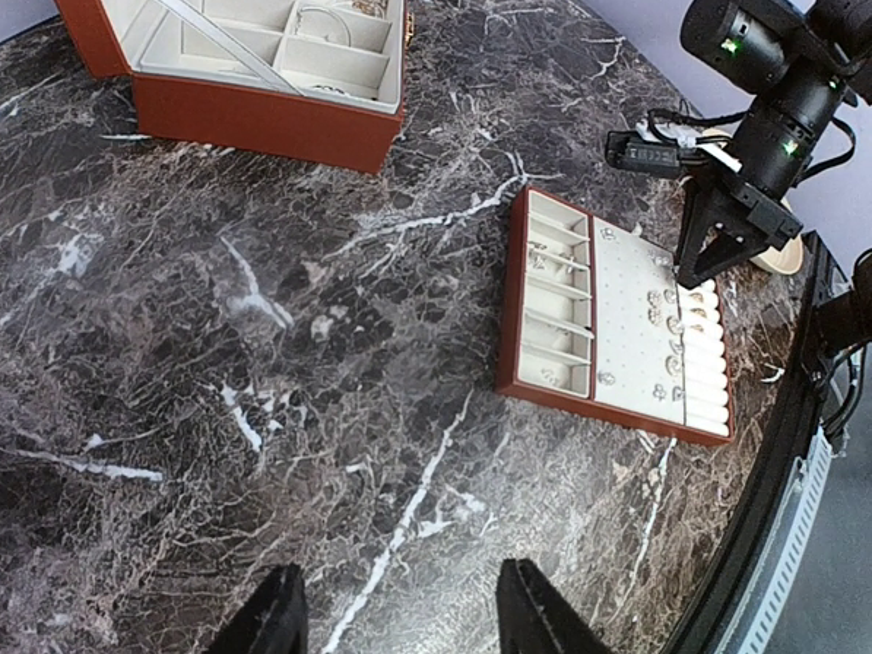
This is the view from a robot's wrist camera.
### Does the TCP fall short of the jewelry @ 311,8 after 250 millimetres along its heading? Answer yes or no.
yes

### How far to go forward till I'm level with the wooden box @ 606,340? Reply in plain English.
It's 225 millimetres.

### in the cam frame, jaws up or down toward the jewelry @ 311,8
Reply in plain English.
Needs to go up.

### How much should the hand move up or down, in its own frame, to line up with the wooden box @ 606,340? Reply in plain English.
Go 55 millimetres down.

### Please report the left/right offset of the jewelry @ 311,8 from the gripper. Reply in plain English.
From here, 69 millimetres left.

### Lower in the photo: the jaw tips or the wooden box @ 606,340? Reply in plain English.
In the photo, the jaw tips appear lower than the wooden box @ 606,340.

